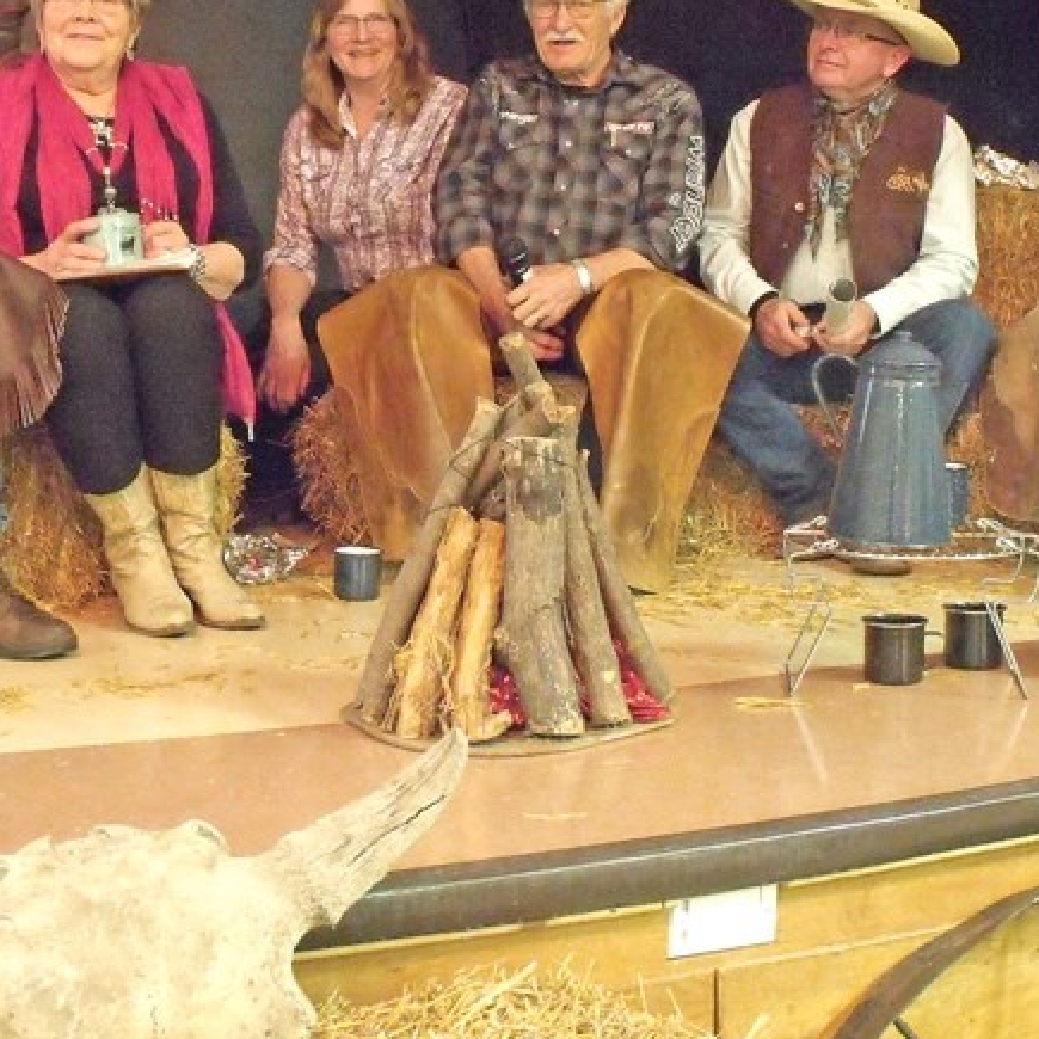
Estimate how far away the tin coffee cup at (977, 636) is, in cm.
324.8
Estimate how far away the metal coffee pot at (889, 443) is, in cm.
311.9
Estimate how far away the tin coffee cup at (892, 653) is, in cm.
312.5
